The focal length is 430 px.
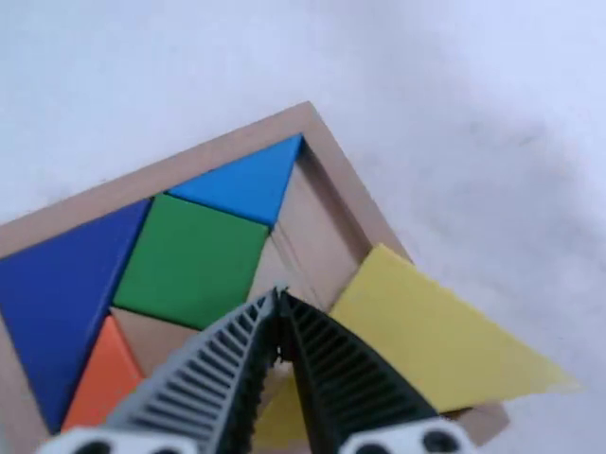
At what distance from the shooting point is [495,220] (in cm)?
15.8

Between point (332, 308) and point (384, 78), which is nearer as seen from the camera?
point (332, 308)

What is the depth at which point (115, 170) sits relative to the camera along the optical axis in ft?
0.471

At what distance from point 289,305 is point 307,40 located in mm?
111

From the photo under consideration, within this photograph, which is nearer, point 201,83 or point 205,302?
point 205,302

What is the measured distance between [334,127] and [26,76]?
0.363ft

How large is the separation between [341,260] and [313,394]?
0.061 metres

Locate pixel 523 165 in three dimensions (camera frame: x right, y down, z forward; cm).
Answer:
(8.6, -2.5, 16.8)

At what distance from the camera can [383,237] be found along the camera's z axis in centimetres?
14.5

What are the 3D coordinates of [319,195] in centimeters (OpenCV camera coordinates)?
(0.6, -1.2, 15.1)

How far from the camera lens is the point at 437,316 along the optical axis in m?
0.140

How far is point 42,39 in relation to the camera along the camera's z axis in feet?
0.510

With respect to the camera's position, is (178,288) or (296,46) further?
(296,46)

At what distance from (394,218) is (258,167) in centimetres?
5.1

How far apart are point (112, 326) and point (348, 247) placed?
78 mm

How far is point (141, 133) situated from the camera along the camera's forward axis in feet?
0.491

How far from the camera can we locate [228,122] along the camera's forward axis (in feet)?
0.513

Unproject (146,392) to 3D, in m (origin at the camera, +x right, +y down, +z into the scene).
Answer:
(-0.031, 0.032, 0.086)

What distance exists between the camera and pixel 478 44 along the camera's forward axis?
18.4 cm

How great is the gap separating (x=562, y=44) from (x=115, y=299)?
20.9cm

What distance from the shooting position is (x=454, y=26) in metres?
0.186
